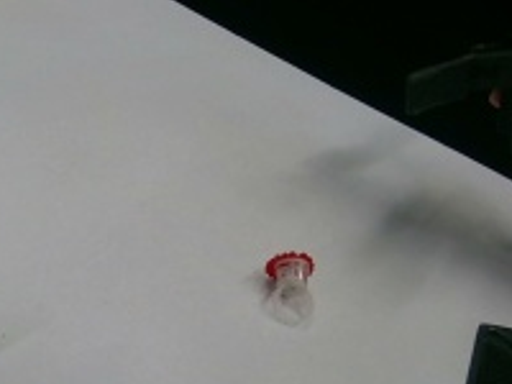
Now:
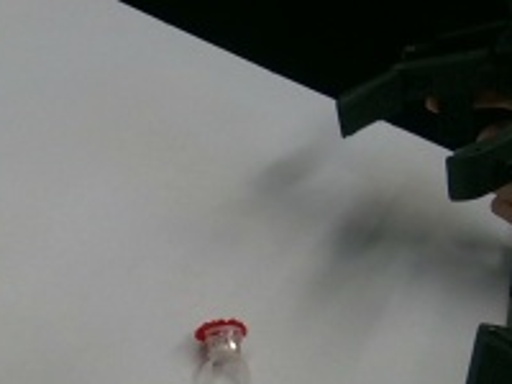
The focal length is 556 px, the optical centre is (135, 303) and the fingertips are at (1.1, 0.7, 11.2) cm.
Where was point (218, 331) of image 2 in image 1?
[289, 262]
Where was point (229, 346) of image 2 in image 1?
[297, 277]
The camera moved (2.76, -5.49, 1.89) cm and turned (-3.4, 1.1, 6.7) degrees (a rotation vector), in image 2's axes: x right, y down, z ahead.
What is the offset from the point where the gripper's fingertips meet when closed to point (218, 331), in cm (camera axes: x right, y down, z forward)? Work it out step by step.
Same point in image 1: (289, 262)
Lens distortion: small
With the camera's turn undone = (289, 262) rotated by (3.4, -1.1, -6.7) degrees = (271, 212)
Shift in y = 212 − 331 = -119 px
Pixels from centre = 212 − 303 = -91 px
Depth = (focal length × move down − pixels from centre × move ahead) ÷ shift = (556 × (-5.49) − (-91) × 1.89) ÷ (-119) = (-3052.44 − (-171.99)) ÷ (-119) = -2880.45 ÷ (-119) = 24.2 cm
Right of the camera = (x − centre x) × depth ÷ focal length = (218 − 135) × 24.2 ÷ 556 = 3.6 cm
Down from the camera = (y − centre y) × depth ÷ focal length = (331 − 303) × 24.2 ÷ 556 = 1.2 cm
From the fingertips = (right, down, depth) − fingertips = (3.6, 1.2, 24.2) − (1.1, 0.7, 11.2) = (2.5, 0.5, 13.0) cm
Is that point where the fingertips would close? no
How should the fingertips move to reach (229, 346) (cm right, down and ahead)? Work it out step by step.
Same point in image 1: (297, 277)
Lens distortion: small
With the camera's turn undone = (297, 277) rotated by (3.4, -1.1, -6.7) degrees = (280, 226)
Shift in y = 226 − 346 = -120 px
Pixels from centre = 226 − 303 = -77 px
Depth = (focal length × move down − pixels from centre × move ahead) ÷ shift = (556 × (-5.49) − (-77) × 1.89) ÷ (-120) = (-3052.44 − (-145.53)) ÷ (-120) = -2906.91 ÷ (-120) = 24.2 cm
Right of the camera = (x − centre x) × depth ÷ focal length = (229 − 135) × 24.2 ÷ 556 = 4.1 cm
Down from the camera = (y − centre y) × depth ÷ focal length = (346 − 303) × 24.2 ÷ 556 = 1.9 cm
From the fingertips = (right, down, depth) − fingertips = (4.1, 1.9, 24.2) − (1.1, 0.7, 11.2) = (3.0, 1.2, 13.0) cm
Is that point where the fingertips would close? no
